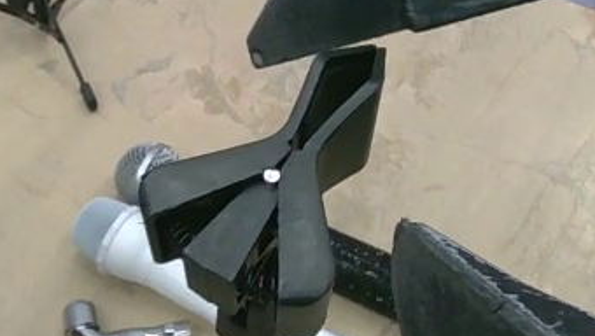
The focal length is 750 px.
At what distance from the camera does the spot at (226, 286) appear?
Approx. 6.9 inches.
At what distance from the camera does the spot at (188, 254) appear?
Approx. 6.9 inches.
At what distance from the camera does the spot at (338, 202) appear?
Approx. 22.4 inches.
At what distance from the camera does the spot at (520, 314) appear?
Approx. 4.0 inches.
